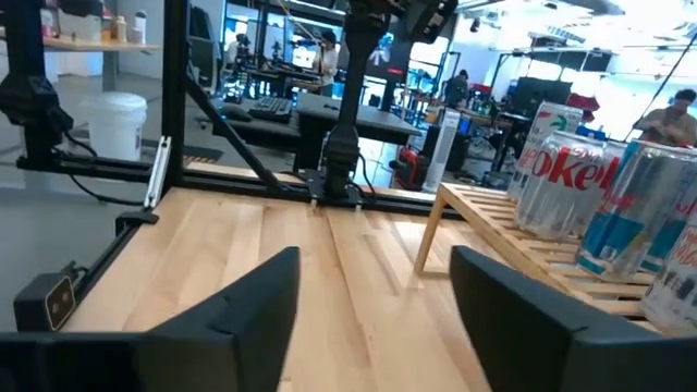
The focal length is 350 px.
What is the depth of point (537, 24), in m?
5.25
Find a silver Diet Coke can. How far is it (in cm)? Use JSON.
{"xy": [567, 173], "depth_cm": 39.2}
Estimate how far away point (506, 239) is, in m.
0.41
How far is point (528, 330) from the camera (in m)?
0.07
